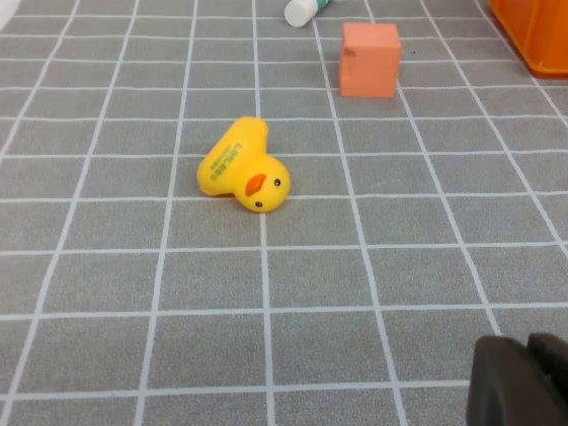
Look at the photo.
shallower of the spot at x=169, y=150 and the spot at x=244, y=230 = the spot at x=244, y=230
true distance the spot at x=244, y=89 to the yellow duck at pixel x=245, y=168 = 139 millimeters
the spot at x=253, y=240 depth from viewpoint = 303 millimeters
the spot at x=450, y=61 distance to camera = 465 millimeters
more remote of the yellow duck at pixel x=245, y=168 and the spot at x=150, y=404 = the yellow duck at pixel x=245, y=168
